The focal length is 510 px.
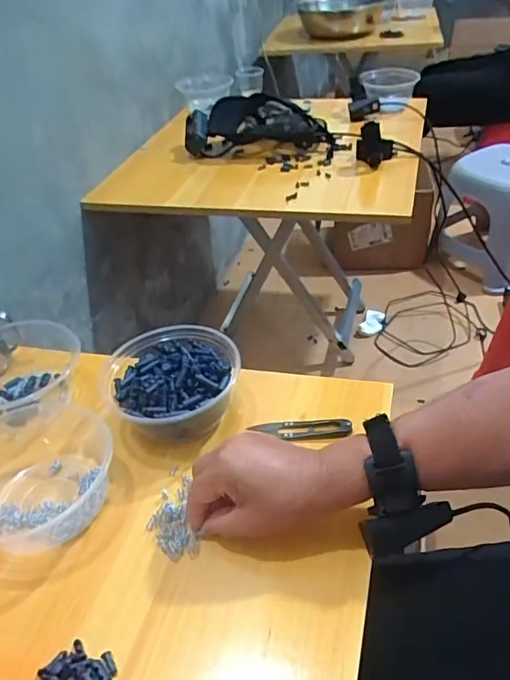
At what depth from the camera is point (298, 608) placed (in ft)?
1.206

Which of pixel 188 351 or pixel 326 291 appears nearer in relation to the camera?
pixel 188 351

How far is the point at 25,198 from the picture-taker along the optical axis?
32.52 inches

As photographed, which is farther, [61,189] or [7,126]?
[61,189]

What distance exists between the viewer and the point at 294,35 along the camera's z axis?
150.3cm

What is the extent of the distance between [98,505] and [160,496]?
0.054 metres

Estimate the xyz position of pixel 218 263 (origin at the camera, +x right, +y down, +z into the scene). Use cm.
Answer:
(-10.0, -21.3, 151.9)

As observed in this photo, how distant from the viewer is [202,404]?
467 millimetres

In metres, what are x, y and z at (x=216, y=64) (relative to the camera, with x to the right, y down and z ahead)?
(-0.086, -0.648, 1.312)

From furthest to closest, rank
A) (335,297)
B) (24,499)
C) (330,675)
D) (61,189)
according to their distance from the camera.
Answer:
(335,297) > (61,189) > (24,499) > (330,675)

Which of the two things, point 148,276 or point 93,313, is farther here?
point 148,276

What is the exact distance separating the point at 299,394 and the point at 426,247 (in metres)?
1.063

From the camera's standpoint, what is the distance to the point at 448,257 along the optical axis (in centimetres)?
151.6

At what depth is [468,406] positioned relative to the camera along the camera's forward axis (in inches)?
13.66

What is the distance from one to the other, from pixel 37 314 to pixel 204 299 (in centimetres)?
64.7

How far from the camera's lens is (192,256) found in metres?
1.380

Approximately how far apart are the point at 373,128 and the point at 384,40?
2.300 ft

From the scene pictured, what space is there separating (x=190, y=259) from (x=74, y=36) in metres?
0.554

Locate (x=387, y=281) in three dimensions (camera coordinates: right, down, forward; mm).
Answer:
(385, -164, 1478)

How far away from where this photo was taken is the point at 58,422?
0.535m

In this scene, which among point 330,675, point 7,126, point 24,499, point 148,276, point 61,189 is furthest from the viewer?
point 148,276

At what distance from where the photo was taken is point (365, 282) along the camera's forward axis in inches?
58.64

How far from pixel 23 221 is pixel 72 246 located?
118 mm
